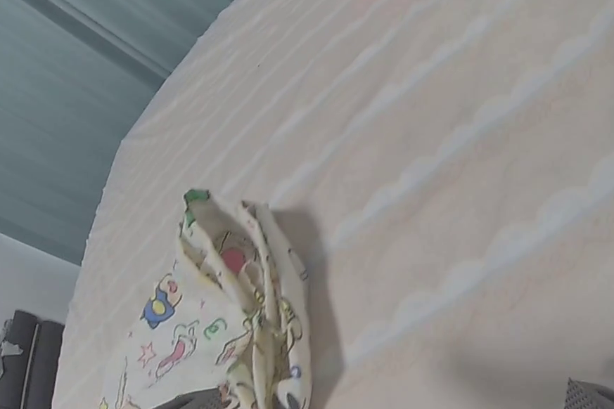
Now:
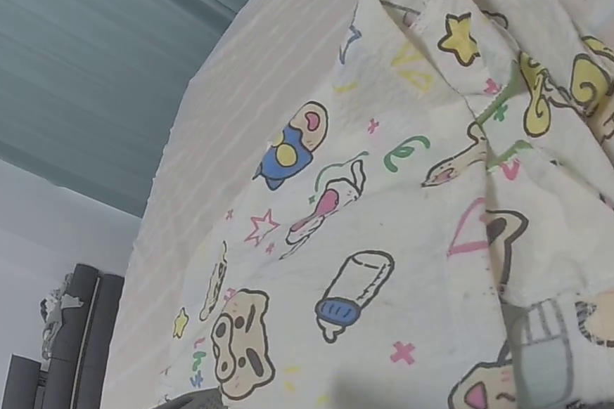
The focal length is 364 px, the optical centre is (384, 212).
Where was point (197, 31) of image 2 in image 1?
[131, 86]
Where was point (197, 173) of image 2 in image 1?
[119, 259]
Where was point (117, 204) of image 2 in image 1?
[54, 252]
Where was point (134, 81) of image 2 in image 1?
[71, 133]
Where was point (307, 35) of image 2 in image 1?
[200, 156]
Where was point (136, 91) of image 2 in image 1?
[73, 143]
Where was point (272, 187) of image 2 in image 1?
[151, 327]
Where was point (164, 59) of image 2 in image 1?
[100, 113]
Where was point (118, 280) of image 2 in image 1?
[56, 330]
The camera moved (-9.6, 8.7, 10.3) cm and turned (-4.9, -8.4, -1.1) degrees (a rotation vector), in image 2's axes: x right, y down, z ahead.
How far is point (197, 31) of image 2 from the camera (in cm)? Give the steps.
In image 1: (131, 86)
Lens distortion: too large to triangulate
Depth ≈ 139.2 cm
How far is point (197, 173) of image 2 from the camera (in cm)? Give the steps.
In image 1: (119, 259)
Lens distortion: too large to triangulate
Depth ≈ 54.4 cm
